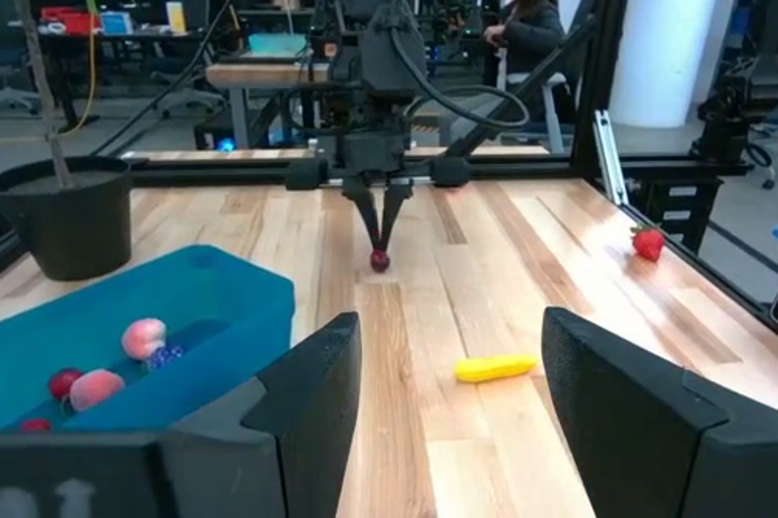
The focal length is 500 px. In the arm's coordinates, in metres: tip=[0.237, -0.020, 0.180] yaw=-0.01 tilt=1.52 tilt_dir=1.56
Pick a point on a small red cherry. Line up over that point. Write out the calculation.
Small red cherry: at (62, 379)
Spot straight below the gripper: below the image
Error right in the image ~ -0.243 m
Error up in the image ~ 0.187 m
Image right, in the arm's axes = (cos(yaw), sin(yaw)) = (cos(-0.01), sin(-0.01)) = (1.000, -0.010)
Image up, in the arm's axes = (-sin(yaw), cos(yaw)) = (0.010, 1.000)
Move = error right * image right + error up * image up = -0.243 * (1.000, -0.010) + 0.187 * (0.010, 1.000) = (-0.241, 0.189) m
Goal = tip + move = (0.237, -0.020) + (-0.241, 0.189) = (-0.004, 0.169) m
Length of the move = sqrt((-0.241)**2 + 0.189**2) = 0.306 m
Lined up to begin with (within 0.02 m)? 0.306 >= 0.02, so no
